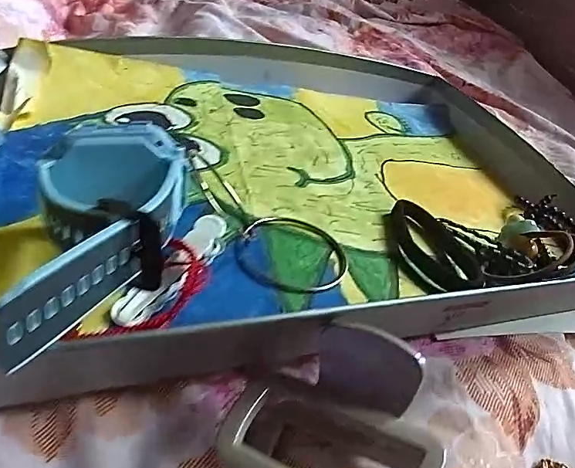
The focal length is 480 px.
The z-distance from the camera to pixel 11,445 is 118 millimetres.
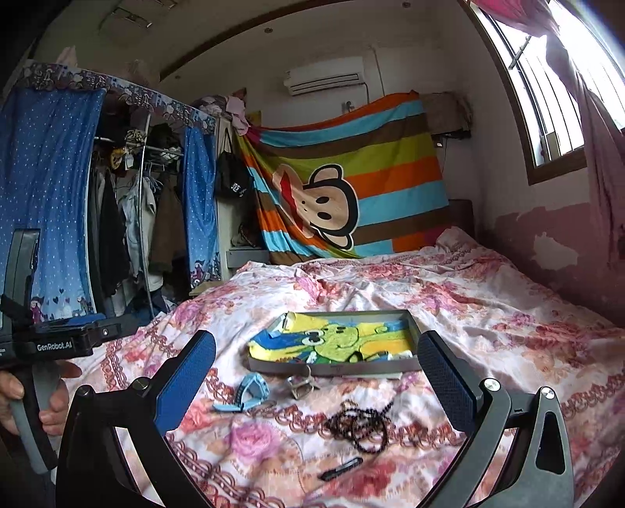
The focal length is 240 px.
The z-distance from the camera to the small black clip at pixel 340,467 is 214 millimetres.
